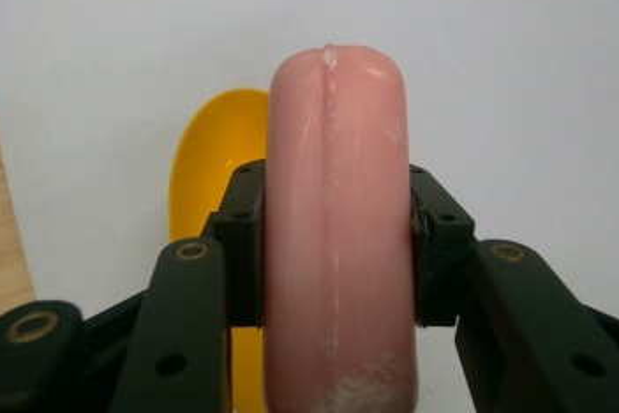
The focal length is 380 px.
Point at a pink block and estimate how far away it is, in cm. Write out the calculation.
Pixel: (337, 242)
Opposite edges: (265, 229), (410, 229)
Size in the image = 410 - 265 = 145 px
Physical size: about 3.3 cm
Depth = focal length * physical size / size in the image = 380 * 3.3 / 145 = 8.6 cm
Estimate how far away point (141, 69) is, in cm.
20.9
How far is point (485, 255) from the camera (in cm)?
7.4
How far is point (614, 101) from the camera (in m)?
0.221
